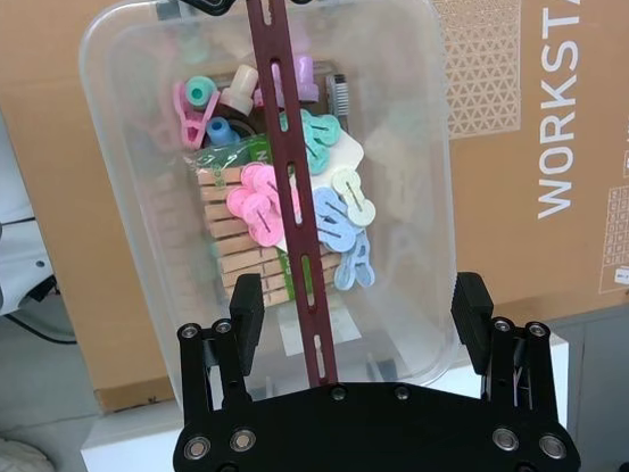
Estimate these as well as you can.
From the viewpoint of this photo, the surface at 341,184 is 38.5 centimetres away.
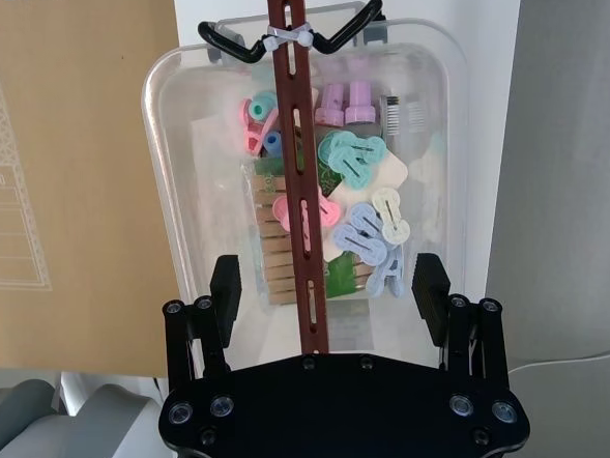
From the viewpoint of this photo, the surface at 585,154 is 91.9 centimetres away.
